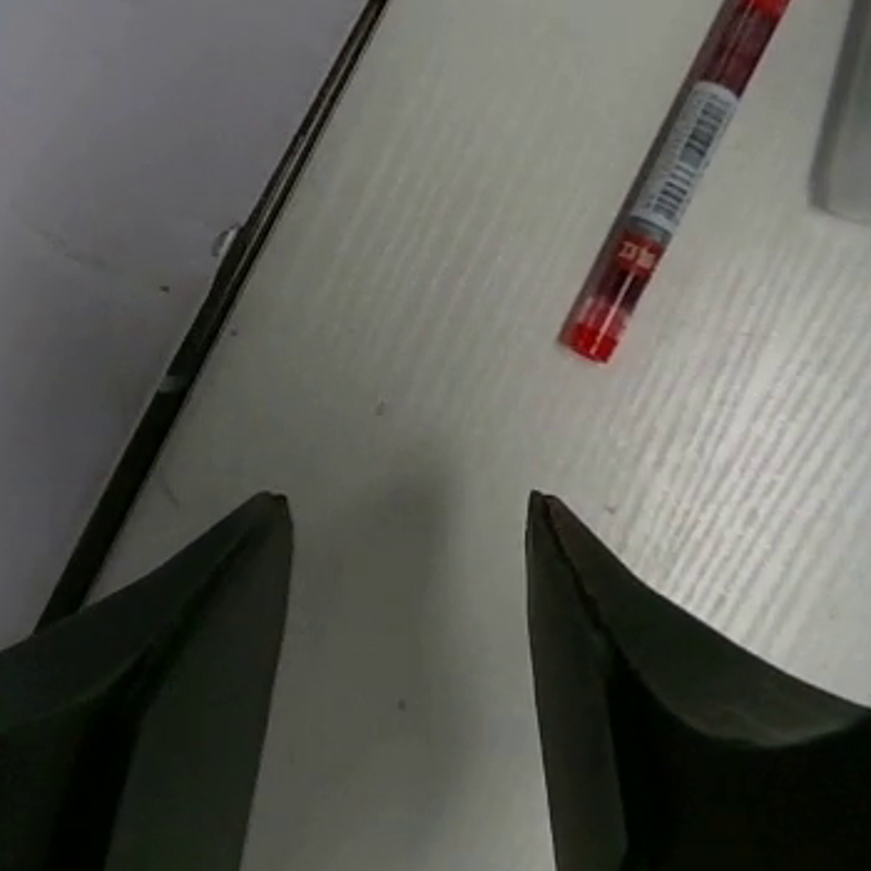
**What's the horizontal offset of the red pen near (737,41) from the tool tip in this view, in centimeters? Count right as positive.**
+6.2

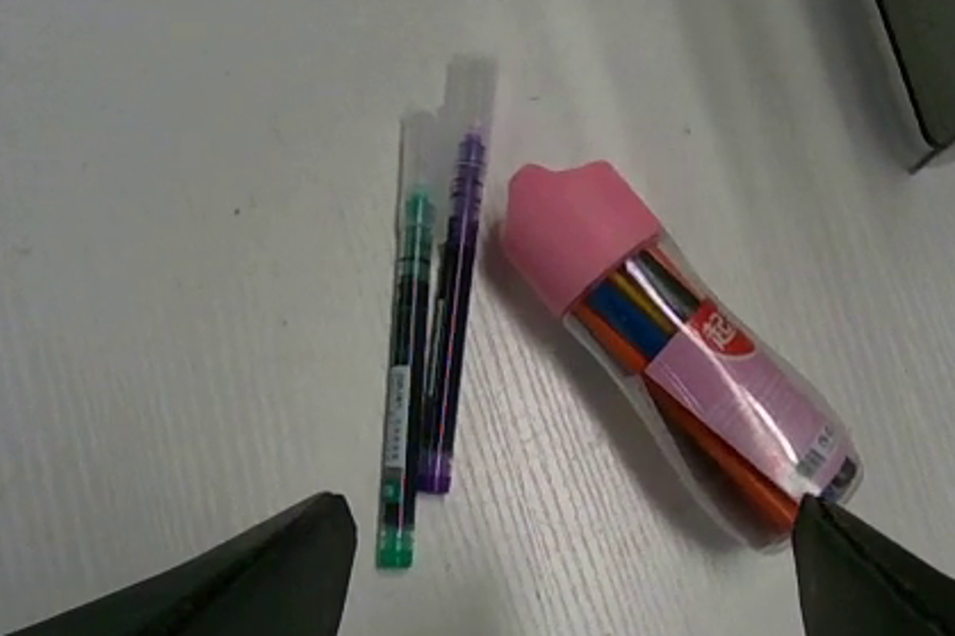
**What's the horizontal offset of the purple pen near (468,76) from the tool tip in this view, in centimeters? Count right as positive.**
-4.1

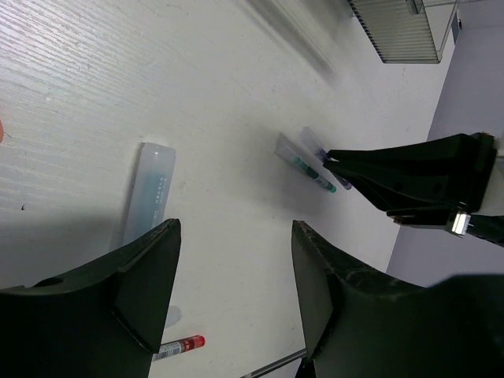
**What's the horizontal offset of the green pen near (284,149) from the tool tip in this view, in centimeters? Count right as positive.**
+4.3

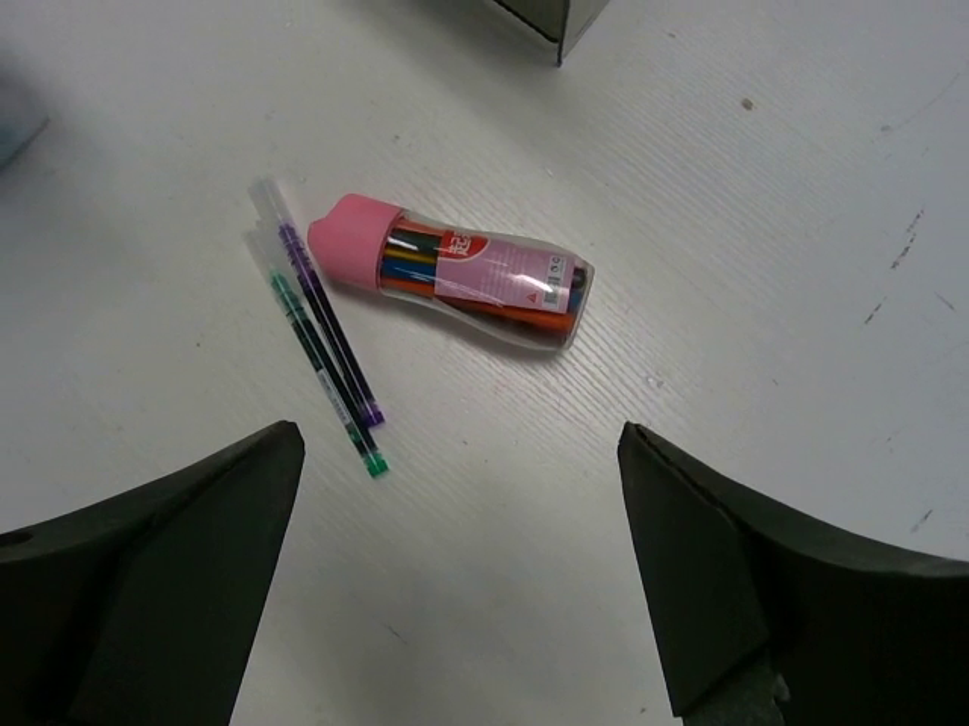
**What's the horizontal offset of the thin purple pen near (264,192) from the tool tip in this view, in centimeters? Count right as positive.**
-11.1

